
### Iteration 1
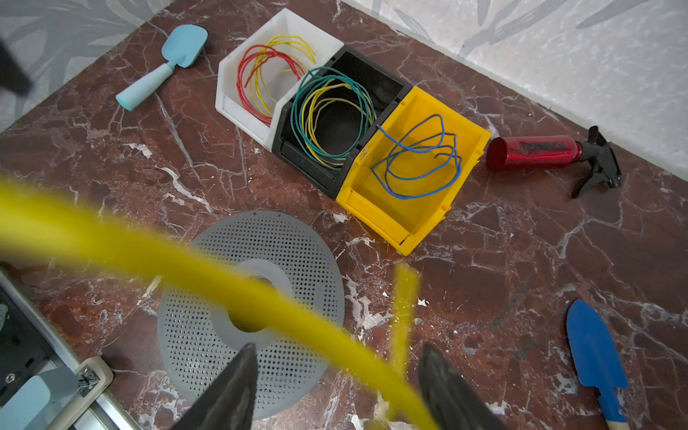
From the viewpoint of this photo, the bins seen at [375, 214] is 0.32 meters away.
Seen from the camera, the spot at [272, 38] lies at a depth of 0.37 meters.
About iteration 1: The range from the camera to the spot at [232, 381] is 0.07 meters.
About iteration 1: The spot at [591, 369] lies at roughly 0.29 meters from the camera.

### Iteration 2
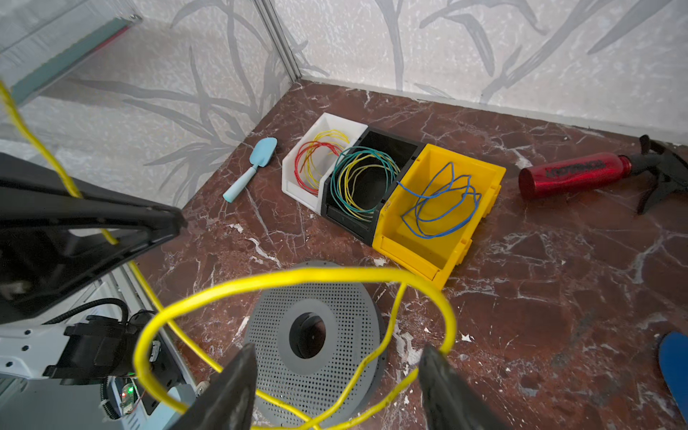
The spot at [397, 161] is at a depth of 0.47 meters.
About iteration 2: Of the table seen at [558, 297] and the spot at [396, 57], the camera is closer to the table seen at [558, 297].
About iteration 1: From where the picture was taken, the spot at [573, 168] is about 0.39 meters away.
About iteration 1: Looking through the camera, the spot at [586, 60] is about 0.38 meters away.
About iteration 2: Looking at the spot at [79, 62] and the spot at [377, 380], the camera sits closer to the spot at [377, 380].
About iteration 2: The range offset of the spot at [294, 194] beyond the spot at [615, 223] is 0.17 meters.
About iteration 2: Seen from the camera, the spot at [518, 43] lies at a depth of 0.42 meters.
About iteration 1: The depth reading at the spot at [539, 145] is 0.35 meters.
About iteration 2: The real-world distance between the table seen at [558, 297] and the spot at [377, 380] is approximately 0.26 meters.
